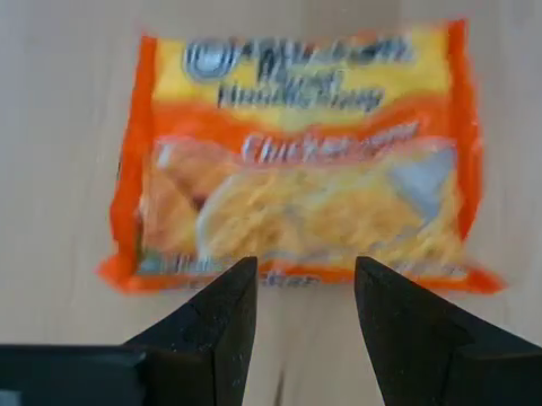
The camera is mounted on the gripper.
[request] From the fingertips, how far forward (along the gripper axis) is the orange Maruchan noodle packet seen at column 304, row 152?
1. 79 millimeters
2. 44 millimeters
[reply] 2
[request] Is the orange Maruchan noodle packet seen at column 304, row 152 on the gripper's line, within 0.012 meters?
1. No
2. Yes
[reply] 1
